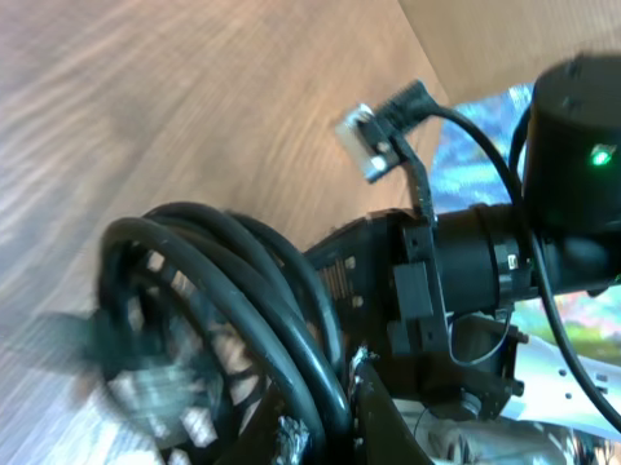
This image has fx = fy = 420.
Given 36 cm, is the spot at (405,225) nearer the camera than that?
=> yes
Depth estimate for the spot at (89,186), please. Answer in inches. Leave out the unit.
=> 11.4
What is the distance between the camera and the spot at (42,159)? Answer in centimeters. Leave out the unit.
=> 27.0
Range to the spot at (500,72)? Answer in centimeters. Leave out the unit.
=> 73.1
